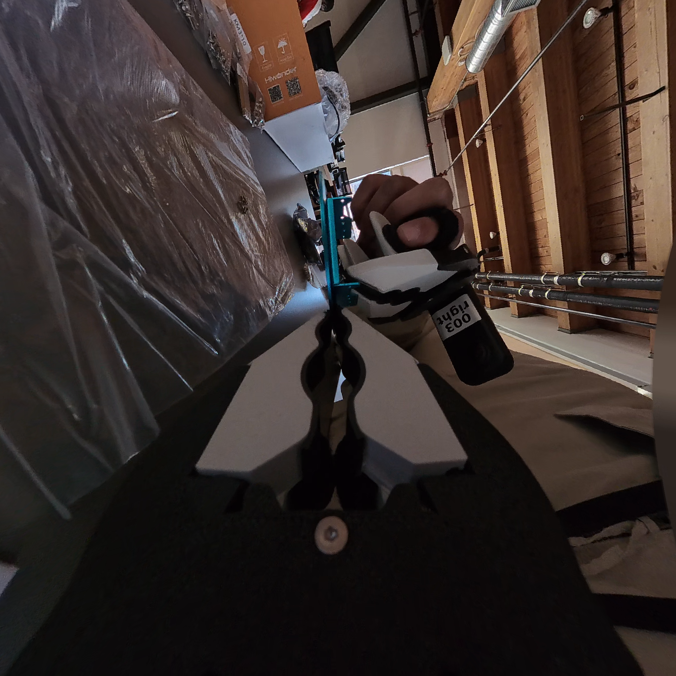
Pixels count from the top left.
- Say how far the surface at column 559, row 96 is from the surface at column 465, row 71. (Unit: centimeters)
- 214.1 cm
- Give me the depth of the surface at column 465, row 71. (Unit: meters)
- 4.378 m
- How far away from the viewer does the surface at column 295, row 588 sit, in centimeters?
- 4.4 cm
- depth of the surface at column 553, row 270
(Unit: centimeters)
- 364.0 cm
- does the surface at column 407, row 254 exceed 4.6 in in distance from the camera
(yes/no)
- yes
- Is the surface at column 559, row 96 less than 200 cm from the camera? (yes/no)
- no
